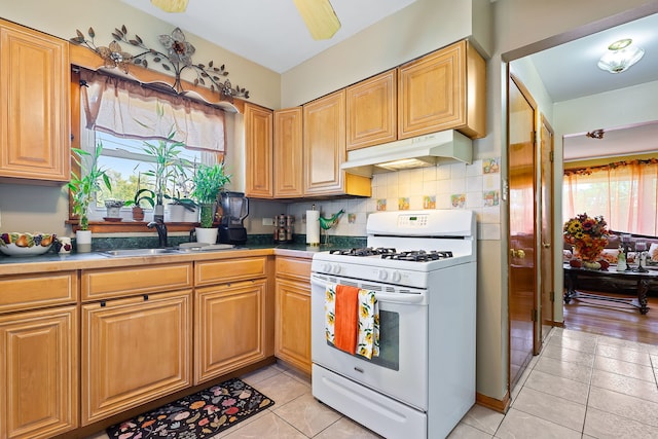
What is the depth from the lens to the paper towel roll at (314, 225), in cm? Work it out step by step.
Edges: (313, 209), (313, 246)
True size across the view ≈ 32.7 cm
Apparent size = 246 − 209 = 37 px
Focal length ≈ 310 px
Distance from the camera = focal length × true size ÷ apparent size = 310 × 32.7 ÷ 37 = 274.0 cm
